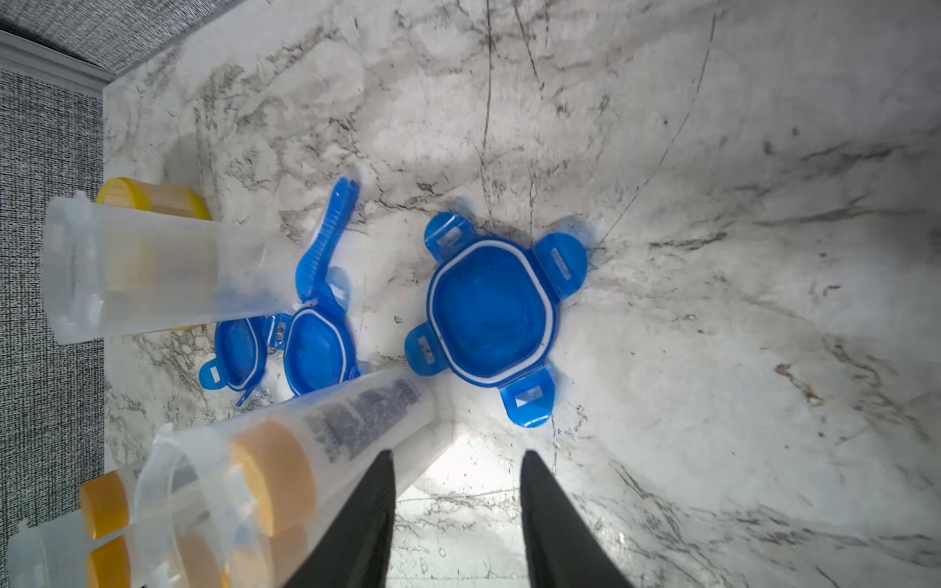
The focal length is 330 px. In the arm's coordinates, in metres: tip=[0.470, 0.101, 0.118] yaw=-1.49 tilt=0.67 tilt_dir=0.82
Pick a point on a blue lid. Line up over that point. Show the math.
Blue lid: pixel (491, 311)
Where the gripper would land: (548, 383)
Error right in the image ≈ -0.036 m
Error up in the image ≈ 0.037 m
Image right, in the arm's axes = (cos(yaw), sin(yaw)) = (cos(-1.49), sin(-1.49)) = (0.081, -0.997)
Image up, in the arm's axes = (-sin(yaw), cos(yaw)) = (0.997, 0.081)
Move = error right · image right + error up · image up = -0.036 · (0.081, -0.997) + 0.037 · (0.997, 0.081) = (0.034, 0.039) m
Target = tip + move = (0.470, 0.101) + (0.034, 0.039) = (0.504, 0.140) m
Distance to move = √(0.034² + 0.039²) = 0.052 m
Lined up before the move (within 0.02 m)? 0.052 ≥ 0.02, so no
